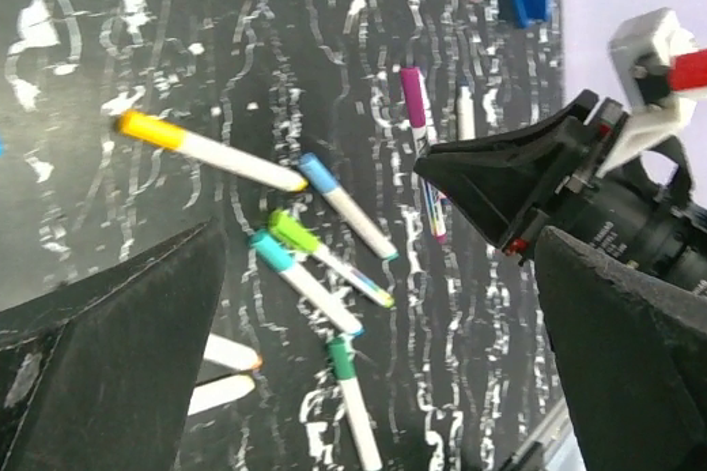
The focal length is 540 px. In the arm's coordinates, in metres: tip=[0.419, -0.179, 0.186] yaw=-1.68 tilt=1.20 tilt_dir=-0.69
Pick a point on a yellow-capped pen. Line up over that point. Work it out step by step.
Yellow-capped pen: pixel (152, 130)
Where the gripper would land: (87, 210)
Gap right in the image ≈ 0.027 m
Gap up in the image ≈ 0.039 m
Image right, in the arm's axes = (cos(yaw), sin(yaw)) = (cos(-1.68), sin(-1.68)) = (-0.109, -0.994)
Image up, in the arm's axes = (-sin(yaw), cos(yaw)) = (0.994, -0.109)
Move = gap right × image right + gap up × image up = 0.027 × (-0.109, -0.994) + 0.039 × (0.994, -0.109) = (0.036, -0.031) m
New position = tip + move = (0.419, -0.179) + (0.036, -0.031) = (0.455, -0.210) m
Length of the move = √(0.036² + (-0.031)²) = 0.048 m
Lined up before moving (within 0.02 m)? 0.048 ≥ 0.02, so no
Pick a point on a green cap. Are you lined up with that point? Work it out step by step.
Green cap: pixel (286, 228)
Where the gripper would land: (87, 210)
Gap right in the image ≈ 0.116 m
Gap up in the image ≈ -0.016 m
Image right, in the arm's axes = (cos(yaw), sin(yaw)) = (cos(-1.68), sin(-1.68)) = (-0.109, -0.994)
Image up, in the arm's axes = (-sin(yaw), cos(yaw)) = (0.994, -0.109)
Move = gap right × image right + gap up × image up = 0.116 × (-0.109, -0.994) + (-0.016) × (0.994, -0.109) = (-0.029, -0.114) m
New position = tip + move = (0.419, -0.179) + (-0.029, -0.114) = (0.390, -0.293) m
Length of the move = √((-0.029)² + (-0.114)²) = 0.118 m
Lined up (within 0.02 m)? 0.118 ≥ 0.02, so no
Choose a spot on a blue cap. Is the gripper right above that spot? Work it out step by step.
Blue cap: pixel (309, 164)
Where the gripper would land: (87, 210)
Gap right in the image ≈ 0.138 m
Gap up in the image ≈ 0.024 m
Image right, in the arm's axes = (cos(yaw), sin(yaw)) = (cos(-1.68), sin(-1.68)) = (-0.109, -0.994)
Image up, in the arm's axes = (-sin(yaw), cos(yaw)) = (0.994, -0.109)
Move = gap right × image right + gap up × image up = 0.138 × (-0.109, -0.994) + 0.024 × (0.994, -0.109) = (0.009, -0.140) m
New position = tip + move = (0.419, -0.179) + (0.009, -0.140) = (0.428, -0.319) m
Length of the move = √(0.009² + (-0.140)²) = 0.140 m
Lined up (within 0.02 m)? 0.140 ≥ 0.02, so no
